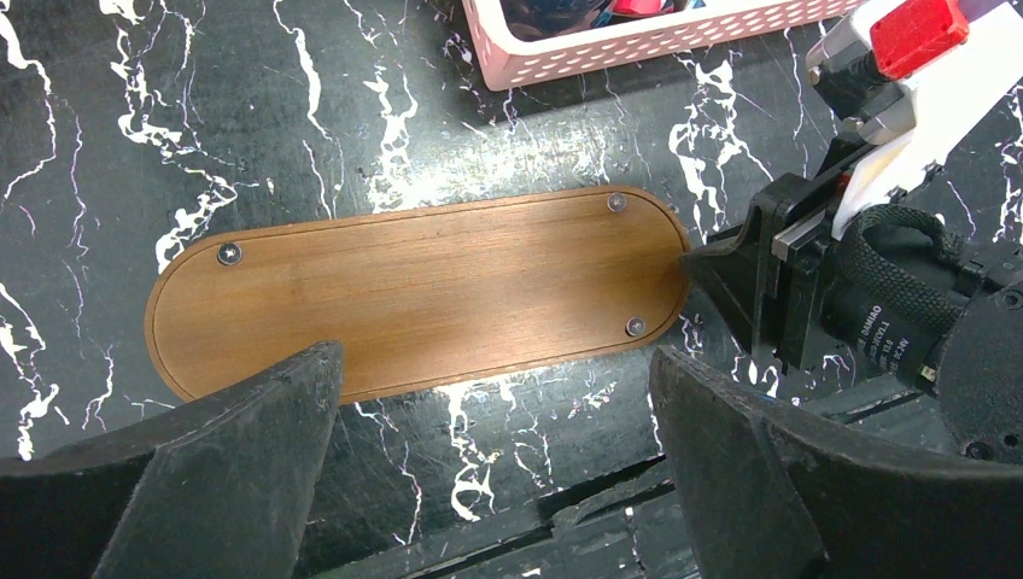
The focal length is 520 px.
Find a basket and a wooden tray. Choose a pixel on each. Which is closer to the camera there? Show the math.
Basket: at (520, 63), depth ≈ 26.0 cm
Wooden tray: at (460, 292), depth ≈ 29.6 cm
Compare the depths: 26.0 < 29.6
Answer: basket
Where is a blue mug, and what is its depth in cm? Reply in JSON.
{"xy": [535, 23], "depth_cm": 31.6}
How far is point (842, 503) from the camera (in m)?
0.066
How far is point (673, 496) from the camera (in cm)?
36.3
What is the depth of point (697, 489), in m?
0.114
